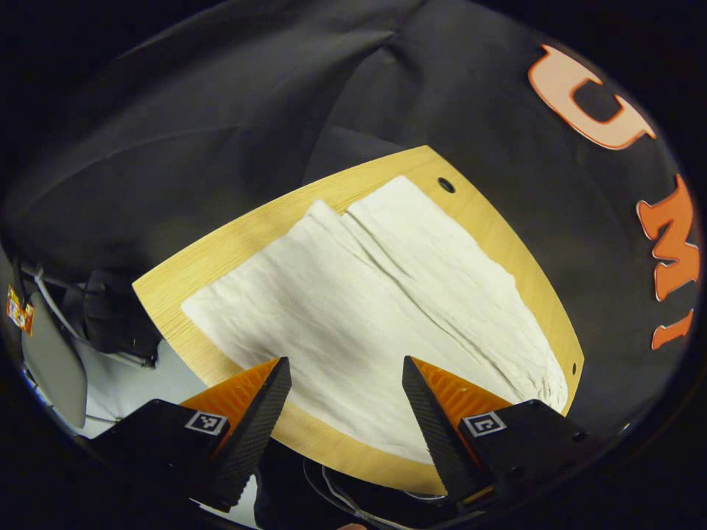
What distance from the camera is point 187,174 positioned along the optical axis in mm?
444

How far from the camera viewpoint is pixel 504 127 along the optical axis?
1.268 feet

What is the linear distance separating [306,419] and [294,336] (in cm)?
10.6

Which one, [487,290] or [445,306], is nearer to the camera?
[445,306]

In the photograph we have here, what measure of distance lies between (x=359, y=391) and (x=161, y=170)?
2.097 ft

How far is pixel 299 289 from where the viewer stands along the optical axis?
25.3 centimetres

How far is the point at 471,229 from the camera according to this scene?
0.413m

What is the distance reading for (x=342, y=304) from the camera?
0.853ft

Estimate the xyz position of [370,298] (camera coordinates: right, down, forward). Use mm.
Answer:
(20, 44, 269)

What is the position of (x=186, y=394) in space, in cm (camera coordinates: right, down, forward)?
(-66.0, 58.1, 62.3)

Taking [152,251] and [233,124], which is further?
[152,251]

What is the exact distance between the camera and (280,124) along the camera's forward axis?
463 mm

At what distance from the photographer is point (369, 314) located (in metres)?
0.262

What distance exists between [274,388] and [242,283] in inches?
6.35

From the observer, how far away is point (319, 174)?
27.31 inches

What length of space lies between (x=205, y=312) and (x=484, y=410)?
0.251 metres

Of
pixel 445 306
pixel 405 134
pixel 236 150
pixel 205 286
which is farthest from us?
pixel 405 134

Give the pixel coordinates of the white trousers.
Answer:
[362,309]

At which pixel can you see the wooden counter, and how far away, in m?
[230,243], 0.244 m
